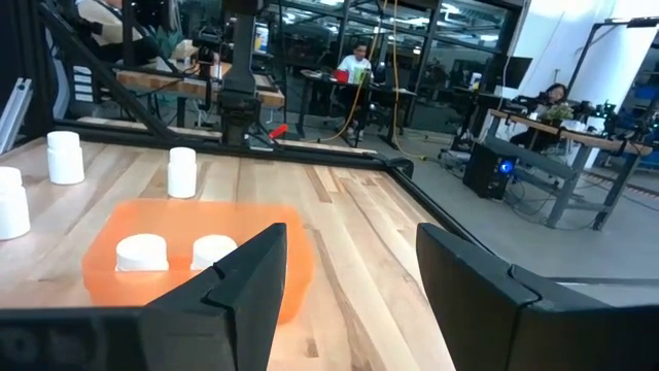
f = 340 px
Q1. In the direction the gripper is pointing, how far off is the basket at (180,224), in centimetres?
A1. Still 23.2 cm.

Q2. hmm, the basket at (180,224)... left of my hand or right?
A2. left

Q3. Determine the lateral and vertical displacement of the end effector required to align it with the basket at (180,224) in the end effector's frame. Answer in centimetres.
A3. Move 17.1 cm left and 11.3 cm down.

